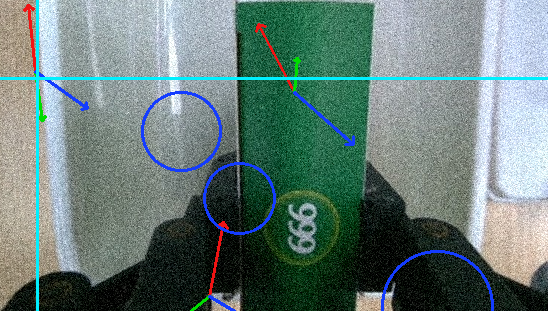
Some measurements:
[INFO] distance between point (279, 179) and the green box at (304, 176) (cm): 0.6
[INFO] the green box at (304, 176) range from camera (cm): 7.2
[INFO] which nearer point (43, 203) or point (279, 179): point (279, 179)
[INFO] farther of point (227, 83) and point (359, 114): point (227, 83)
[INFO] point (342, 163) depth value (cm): 7.3
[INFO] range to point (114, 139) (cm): 23.5
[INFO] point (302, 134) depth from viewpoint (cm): 7.1
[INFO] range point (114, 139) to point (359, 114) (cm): 21.3
